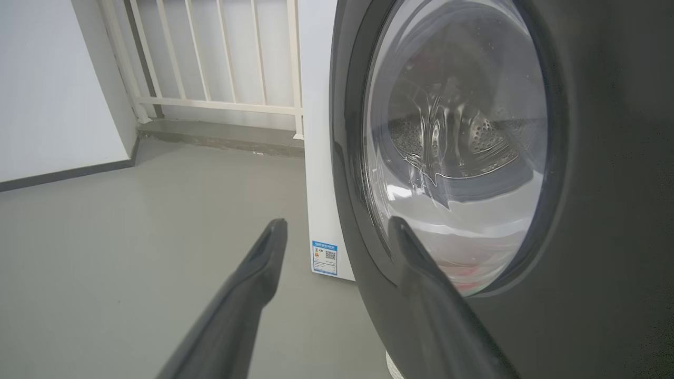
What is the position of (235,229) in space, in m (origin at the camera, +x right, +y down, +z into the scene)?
(-0.310, 0.082, 0.772)

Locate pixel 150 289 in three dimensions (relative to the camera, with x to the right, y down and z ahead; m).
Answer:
(-0.436, 0.203, 0.581)

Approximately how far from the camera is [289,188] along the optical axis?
986 millimetres

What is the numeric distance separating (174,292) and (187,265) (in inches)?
3.28

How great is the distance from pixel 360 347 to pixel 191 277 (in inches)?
16.90

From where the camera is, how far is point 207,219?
0.799 m

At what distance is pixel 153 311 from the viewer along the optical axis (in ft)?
1.752

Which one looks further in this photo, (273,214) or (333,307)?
(273,214)

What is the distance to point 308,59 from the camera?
42.3cm

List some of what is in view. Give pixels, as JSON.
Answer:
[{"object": "white wall", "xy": [52, 79]}, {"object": "cream railing", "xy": [201, 68]}, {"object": "washing machine door", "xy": [605, 184]}]

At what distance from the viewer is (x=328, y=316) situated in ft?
1.883

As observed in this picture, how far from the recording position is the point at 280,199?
920 mm

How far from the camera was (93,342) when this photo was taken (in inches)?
18.42

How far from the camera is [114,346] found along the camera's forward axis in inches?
18.41

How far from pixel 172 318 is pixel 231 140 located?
0.855m

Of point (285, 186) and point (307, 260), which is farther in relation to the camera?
point (285, 186)

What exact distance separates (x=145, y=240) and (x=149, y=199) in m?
0.224

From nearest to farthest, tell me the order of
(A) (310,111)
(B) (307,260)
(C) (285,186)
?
1. (A) (310,111)
2. (B) (307,260)
3. (C) (285,186)
